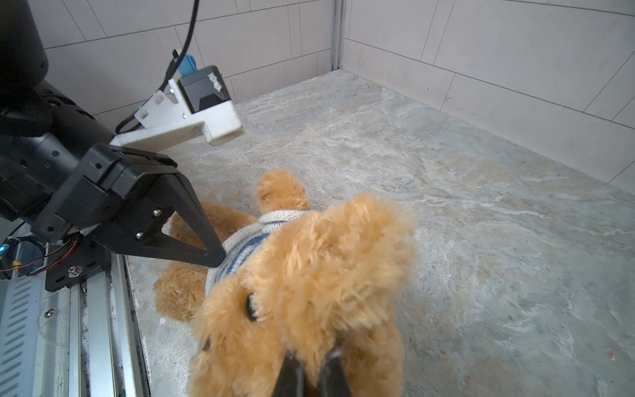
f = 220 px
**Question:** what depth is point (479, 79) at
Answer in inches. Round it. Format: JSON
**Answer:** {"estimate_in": 19}

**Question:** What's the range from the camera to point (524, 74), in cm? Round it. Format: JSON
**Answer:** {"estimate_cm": 43}

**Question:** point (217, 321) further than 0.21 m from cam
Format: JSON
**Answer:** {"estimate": false}

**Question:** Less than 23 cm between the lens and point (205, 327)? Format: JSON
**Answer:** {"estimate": true}

